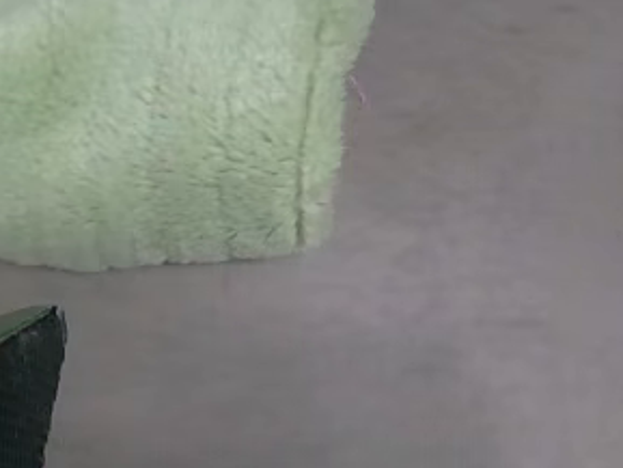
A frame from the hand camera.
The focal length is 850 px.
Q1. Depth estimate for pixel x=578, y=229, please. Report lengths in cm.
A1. approximately 19 centimetres

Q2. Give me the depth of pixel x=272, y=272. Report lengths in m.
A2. approximately 0.18 metres

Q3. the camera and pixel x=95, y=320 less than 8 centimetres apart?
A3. nope

